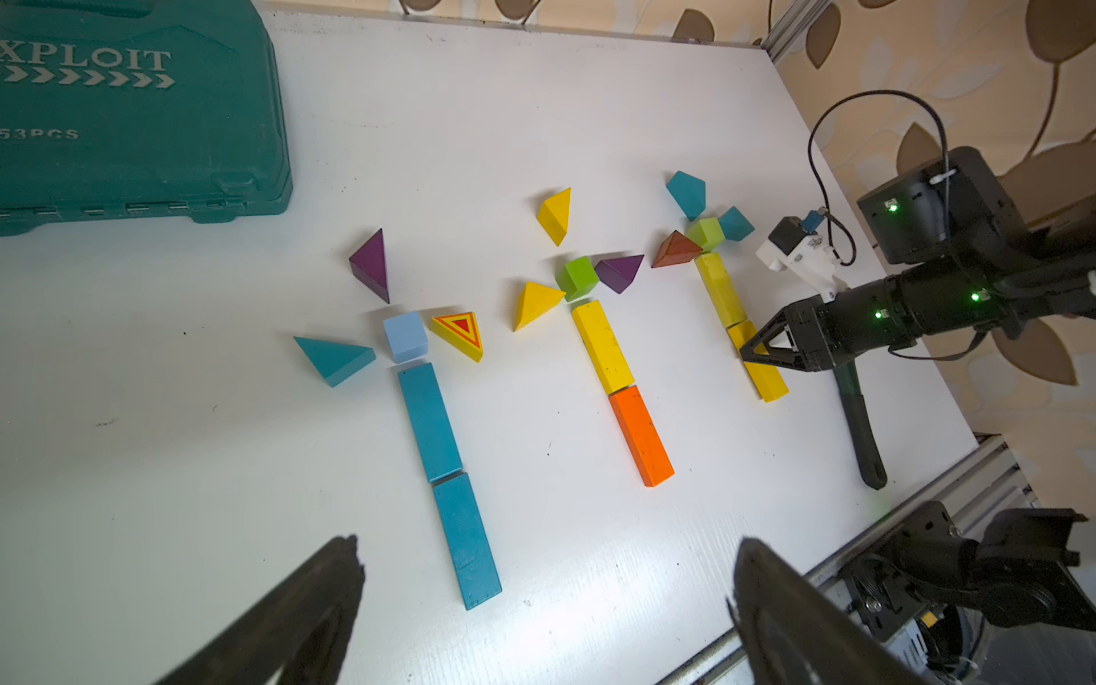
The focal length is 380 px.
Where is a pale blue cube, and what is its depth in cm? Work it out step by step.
Position in the image: (405, 335)
Endpoints: (400, 315), (413, 359)
Size in the image = sqrt((413 - 400)^2 + (359 - 315)^2) = 46 px
Real size: about 3.6 cm
Depth = focal length * real size / size in the image = 380 * 3.6 / 46 = 29.7 cm
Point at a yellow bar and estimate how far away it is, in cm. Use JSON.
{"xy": [601, 344], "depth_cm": 39.2}
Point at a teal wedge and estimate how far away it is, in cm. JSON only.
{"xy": [335, 359], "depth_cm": 29.7}
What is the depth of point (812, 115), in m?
0.72
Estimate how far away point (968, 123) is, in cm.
54.8
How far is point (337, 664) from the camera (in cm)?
8.6
